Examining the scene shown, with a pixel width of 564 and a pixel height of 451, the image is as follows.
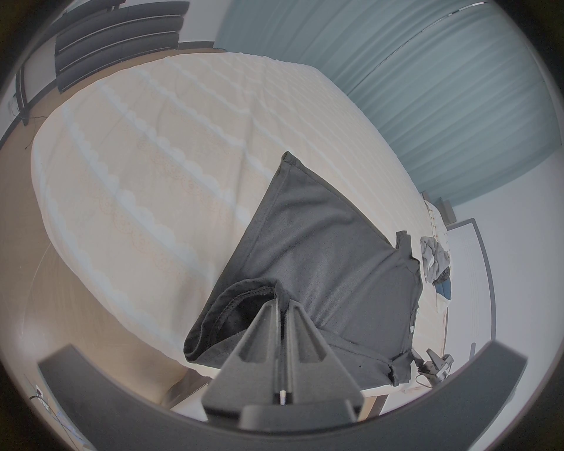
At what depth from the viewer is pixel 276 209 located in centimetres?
20.0

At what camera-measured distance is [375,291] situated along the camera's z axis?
10.24 inches

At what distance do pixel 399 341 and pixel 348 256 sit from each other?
31.6cm

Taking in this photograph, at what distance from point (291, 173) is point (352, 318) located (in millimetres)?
255

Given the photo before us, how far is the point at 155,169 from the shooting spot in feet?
0.442

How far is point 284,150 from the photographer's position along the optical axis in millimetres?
251

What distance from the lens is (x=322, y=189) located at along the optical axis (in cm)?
26.2

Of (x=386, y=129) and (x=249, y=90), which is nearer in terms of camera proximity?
(x=249, y=90)

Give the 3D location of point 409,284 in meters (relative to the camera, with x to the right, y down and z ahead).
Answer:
(0.394, 0.181, 0.365)

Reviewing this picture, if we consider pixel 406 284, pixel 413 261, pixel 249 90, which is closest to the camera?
pixel 249 90

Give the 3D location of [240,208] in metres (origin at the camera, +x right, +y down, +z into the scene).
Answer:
(-0.048, -0.021, 0.178)

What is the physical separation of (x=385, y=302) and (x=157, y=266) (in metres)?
0.396

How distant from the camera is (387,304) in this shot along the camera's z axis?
0.273 metres

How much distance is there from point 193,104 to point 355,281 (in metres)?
0.400

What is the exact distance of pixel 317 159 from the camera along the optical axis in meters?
0.295

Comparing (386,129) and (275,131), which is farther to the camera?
(386,129)

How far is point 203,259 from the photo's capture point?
140 millimetres

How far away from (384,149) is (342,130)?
20.81 inches

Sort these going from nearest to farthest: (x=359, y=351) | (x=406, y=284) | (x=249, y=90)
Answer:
(x=359, y=351), (x=249, y=90), (x=406, y=284)

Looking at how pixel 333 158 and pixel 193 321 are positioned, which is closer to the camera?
pixel 193 321

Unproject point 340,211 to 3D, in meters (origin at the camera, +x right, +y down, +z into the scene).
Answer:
(0.110, -0.026, 0.271)

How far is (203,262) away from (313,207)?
0.568 feet

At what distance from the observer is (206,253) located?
143 mm
